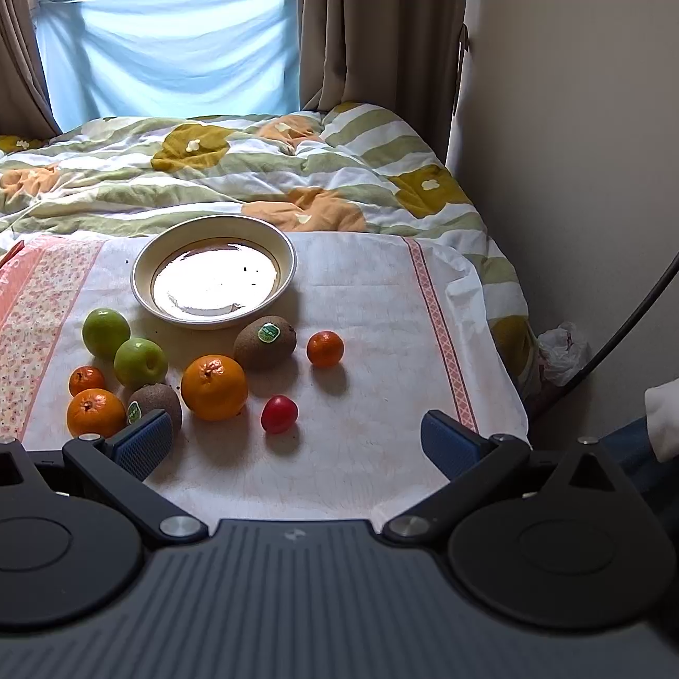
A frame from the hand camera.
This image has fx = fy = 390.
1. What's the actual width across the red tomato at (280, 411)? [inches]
I'd estimate 1.4 in.
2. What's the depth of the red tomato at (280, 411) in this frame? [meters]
It's roughly 0.336 m from the lens.
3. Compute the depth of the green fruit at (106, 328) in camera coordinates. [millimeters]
I'd estimate 372 mm.
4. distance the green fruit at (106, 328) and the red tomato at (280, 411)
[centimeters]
20.0 cm
